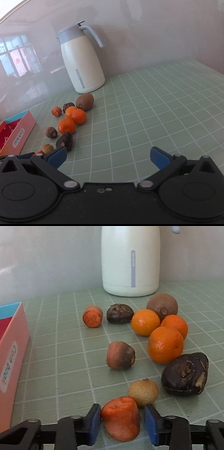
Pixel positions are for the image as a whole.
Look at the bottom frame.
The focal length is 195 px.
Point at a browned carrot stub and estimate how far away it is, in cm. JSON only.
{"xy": [121, 355], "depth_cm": 20.5}
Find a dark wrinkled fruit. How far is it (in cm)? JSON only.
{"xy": [186, 375], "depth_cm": 17.8}
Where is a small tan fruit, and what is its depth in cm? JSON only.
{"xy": [144, 392], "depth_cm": 16.9}
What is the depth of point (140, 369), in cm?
22.3
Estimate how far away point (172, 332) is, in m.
0.21
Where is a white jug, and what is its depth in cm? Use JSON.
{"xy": [131, 242], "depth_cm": 33.0}
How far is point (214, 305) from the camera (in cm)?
37.3
